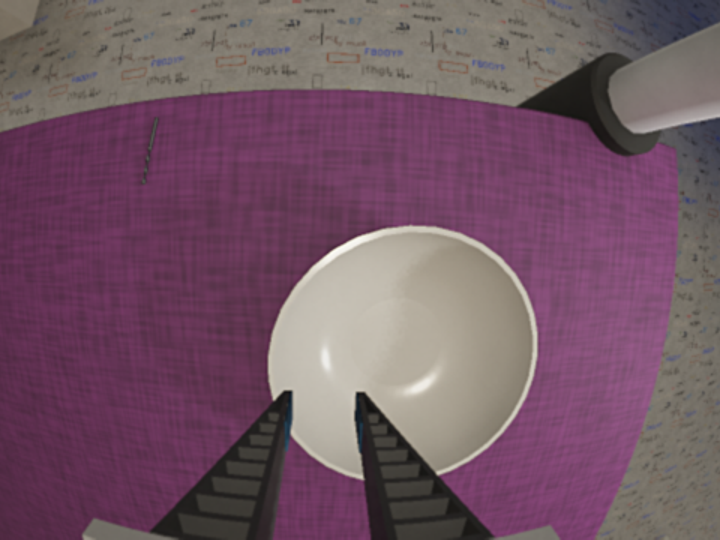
1. Please identify which of the bowl seen at x=405, y=345 and point x=390, y=86 is nearest the camera.
the bowl seen at x=405, y=345
2. How much distance separates the camera from point x=291, y=492 (m)? Round it.
0.27 metres
3. What is the distance between the camera and point x=357, y=65 (m)? Round it.
1.07 metres
4. Camera-wise, point x=455, y=407 or point x=629, y=387, which is closer?
point x=455, y=407
